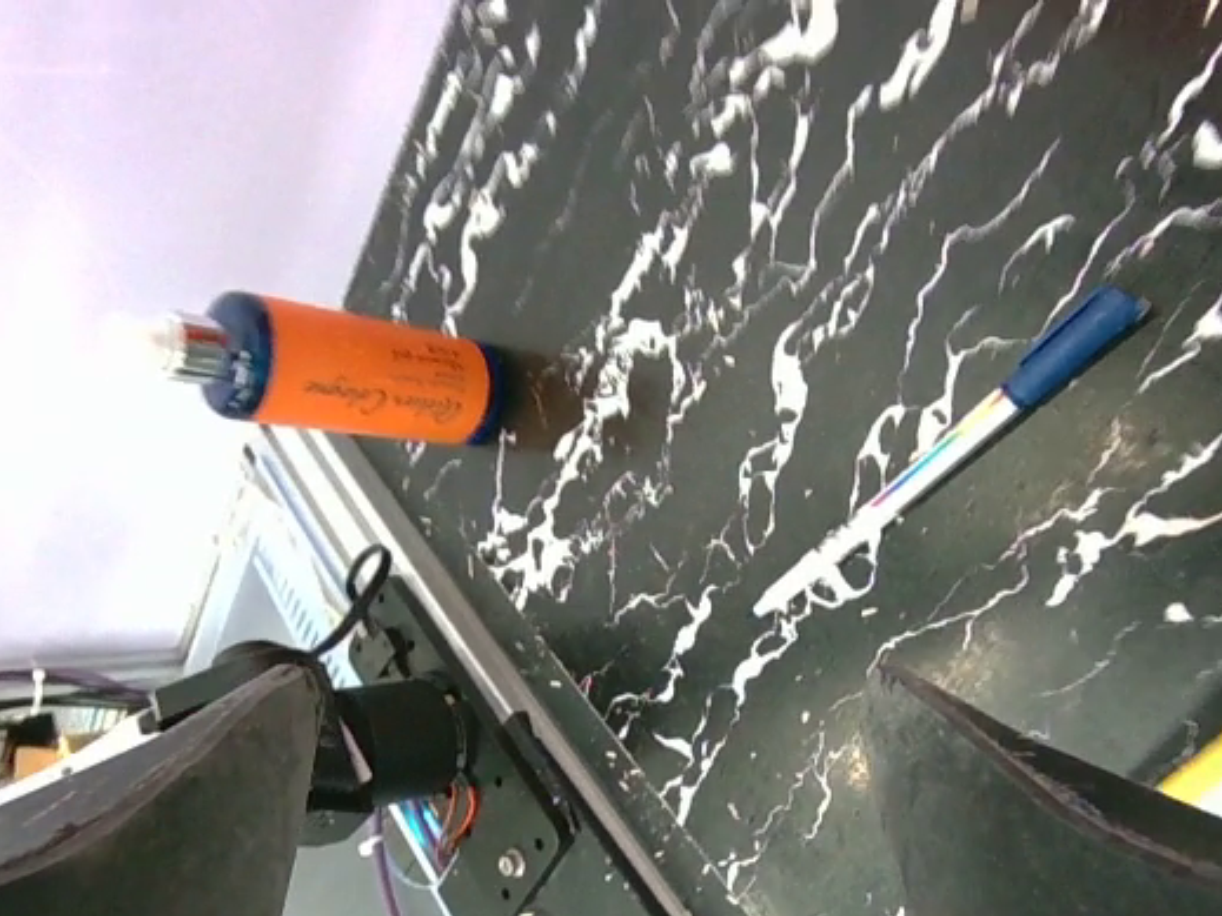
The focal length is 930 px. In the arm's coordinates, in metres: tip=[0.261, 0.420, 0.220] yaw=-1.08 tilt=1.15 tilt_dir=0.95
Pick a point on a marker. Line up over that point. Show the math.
Marker: pixel (1107, 316)
Spot straight below the gripper: (1050, 670)
Gap right in the picture ≈ 0.026 m
Gap up in the picture ≈ 0.105 m
Picture right, in the arm's axes = (cos(yaw), sin(yaw)) = (cos(-1.08), sin(-1.08)) = (0.471, -0.882)
Picture up, in the arm's axes = (-sin(yaw), cos(yaw)) = (0.882, 0.471)
Move = gap right * picture right + gap up * picture up = 0.026 * (0.471, -0.882) + 0.105 * (0.882, 0.471) = (0.105, 0.027) m
Target = tip + move = (0.261, 0.420) + (0.105, 0.027) = (0.366, 0.447) m
Distance to move = sqrt(0.105^2 + 0.027^2) = 0.108 m
Lined up before the move (within 0.02 m)? 0.108 >= 0.02, so no
